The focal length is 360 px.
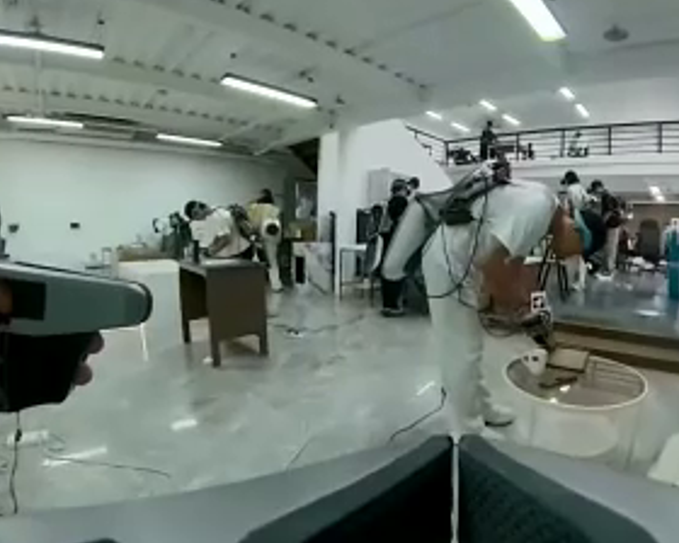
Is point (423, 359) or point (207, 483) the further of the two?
point (423, 359)

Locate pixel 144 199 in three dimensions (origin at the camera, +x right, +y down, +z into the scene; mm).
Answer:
(-3241, -1133, 6089)

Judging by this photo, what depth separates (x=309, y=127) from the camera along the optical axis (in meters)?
5.239

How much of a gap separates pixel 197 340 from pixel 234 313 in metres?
0.864

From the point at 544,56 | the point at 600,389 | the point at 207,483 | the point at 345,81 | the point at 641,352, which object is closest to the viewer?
the point at 600,389

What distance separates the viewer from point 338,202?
509.4 centimetres

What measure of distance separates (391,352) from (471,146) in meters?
3.251

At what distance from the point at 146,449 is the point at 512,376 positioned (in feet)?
5.750

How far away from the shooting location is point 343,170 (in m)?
4.998

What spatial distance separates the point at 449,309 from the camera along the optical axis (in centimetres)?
143.5

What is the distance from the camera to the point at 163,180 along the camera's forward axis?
606.9 centimetres

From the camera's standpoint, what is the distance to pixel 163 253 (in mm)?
6217

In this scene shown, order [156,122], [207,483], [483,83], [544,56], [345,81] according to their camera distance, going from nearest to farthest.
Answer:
[207,483]
[544,56]
[483,83]
[345,81]
[156,122]

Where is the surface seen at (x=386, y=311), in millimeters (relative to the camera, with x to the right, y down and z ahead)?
(546, 477, 4370)

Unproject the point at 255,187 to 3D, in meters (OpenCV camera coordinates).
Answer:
(-1.387, -1.342, 6.153)

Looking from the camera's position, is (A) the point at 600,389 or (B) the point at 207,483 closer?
(A) the point at 600,389

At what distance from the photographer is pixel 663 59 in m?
2.111

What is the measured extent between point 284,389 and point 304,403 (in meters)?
0.252

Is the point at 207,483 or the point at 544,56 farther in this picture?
the point at 544,56

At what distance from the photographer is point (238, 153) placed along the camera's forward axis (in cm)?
605.0

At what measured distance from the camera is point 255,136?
18.387 ft

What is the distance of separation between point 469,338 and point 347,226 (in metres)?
3.849

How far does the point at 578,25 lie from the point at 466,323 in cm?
278.8
